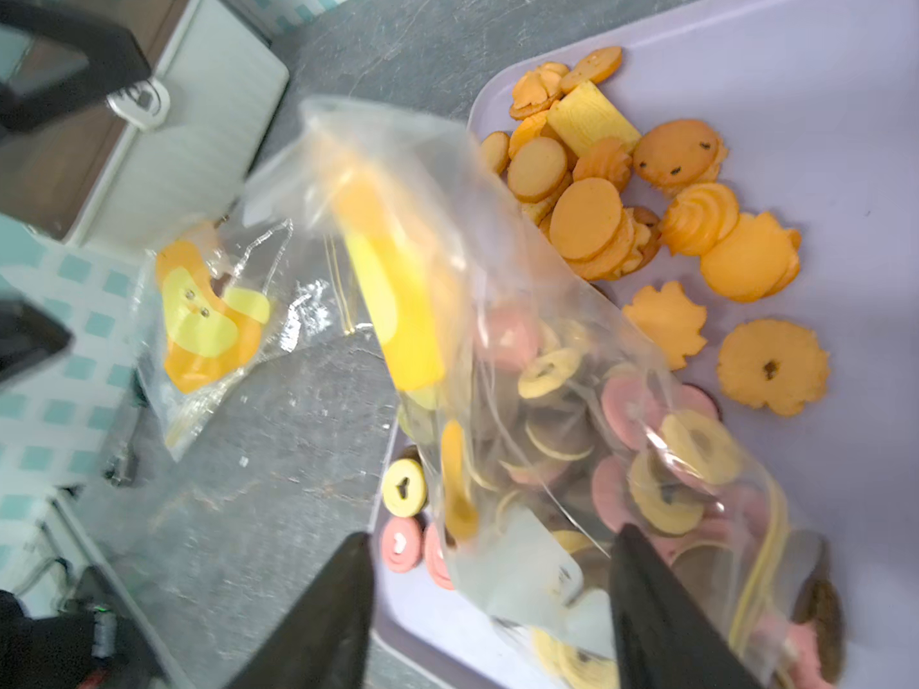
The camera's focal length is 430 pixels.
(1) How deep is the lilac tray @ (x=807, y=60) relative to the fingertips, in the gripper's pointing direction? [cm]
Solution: 20.5
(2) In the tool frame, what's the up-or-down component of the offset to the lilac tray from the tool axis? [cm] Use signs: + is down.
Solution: -10.0
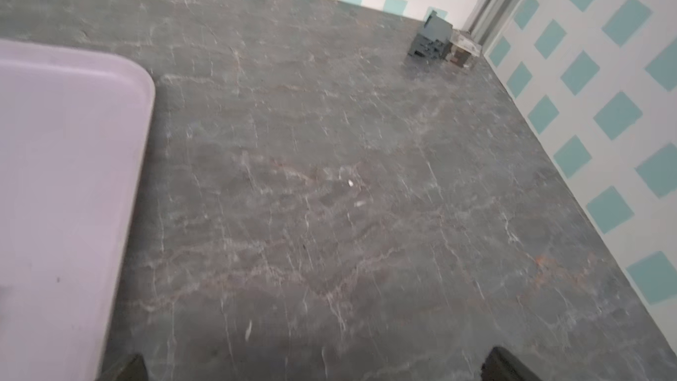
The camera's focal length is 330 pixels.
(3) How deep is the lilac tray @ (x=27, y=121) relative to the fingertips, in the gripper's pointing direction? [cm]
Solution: 12.0
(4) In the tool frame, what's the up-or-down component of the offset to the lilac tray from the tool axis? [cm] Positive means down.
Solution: -3.6
